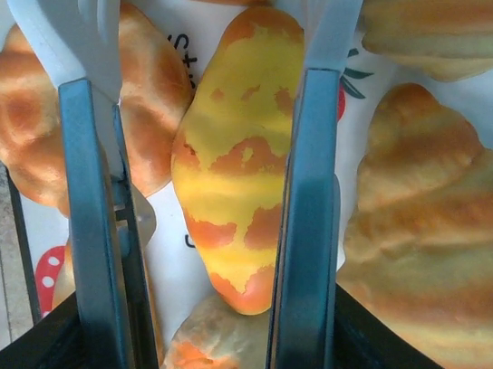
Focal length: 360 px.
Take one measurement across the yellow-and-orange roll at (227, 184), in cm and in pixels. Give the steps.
Actual span ≈ 11.7 cm
Edges: (214, 286), (250, 7)
Span in pixels = √((250 - 214)² + (286 - 7)²) = 281 px
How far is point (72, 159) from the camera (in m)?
0.07
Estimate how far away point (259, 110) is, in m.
0.13
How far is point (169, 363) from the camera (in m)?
0.15
